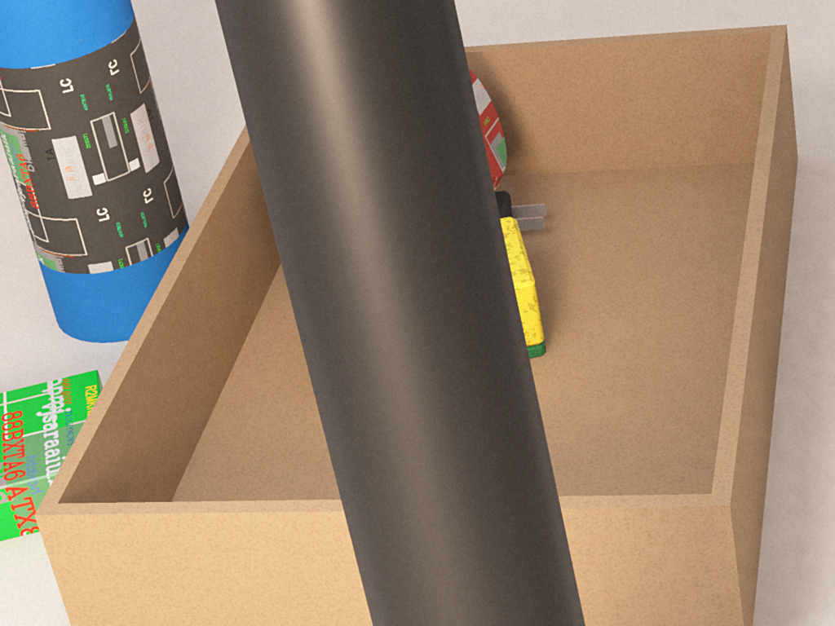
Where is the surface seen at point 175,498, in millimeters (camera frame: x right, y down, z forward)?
(-104, 80, 927)

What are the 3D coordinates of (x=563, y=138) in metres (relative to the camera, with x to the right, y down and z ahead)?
(0.075, -0.090, 1.104)

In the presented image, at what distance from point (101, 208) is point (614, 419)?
26.7cm

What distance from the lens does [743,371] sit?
2.658 feet

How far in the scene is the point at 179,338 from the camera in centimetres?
94.3

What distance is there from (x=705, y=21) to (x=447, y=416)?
0.816 meters

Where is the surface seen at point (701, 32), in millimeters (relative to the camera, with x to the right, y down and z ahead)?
(140, -138, 1062)

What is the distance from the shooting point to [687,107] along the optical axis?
1080mm

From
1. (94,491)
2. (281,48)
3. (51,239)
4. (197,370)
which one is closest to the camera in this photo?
(281,48)

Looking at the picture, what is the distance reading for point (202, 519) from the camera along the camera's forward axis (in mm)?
793

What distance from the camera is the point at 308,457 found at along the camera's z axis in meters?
0.937

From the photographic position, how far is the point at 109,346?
1050mm

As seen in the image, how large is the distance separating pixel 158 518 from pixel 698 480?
0.225 metres

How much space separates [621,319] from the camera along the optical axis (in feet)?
3.240

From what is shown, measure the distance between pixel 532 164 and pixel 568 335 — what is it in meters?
0.158

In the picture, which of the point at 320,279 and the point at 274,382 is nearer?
the point at 320,279

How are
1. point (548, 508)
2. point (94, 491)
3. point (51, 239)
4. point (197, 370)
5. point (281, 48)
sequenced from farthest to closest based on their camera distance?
point (51, 239)
point (197, 370)
point (94, 491)
point (548, 508)
point (281, 48)

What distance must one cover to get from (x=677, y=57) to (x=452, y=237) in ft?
2.070

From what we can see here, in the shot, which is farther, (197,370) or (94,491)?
(197,370)

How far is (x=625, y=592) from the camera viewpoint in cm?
77.4

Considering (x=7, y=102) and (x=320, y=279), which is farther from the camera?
(x=7, y=102)

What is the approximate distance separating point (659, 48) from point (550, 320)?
162 millimetres

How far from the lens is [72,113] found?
3.237 ft
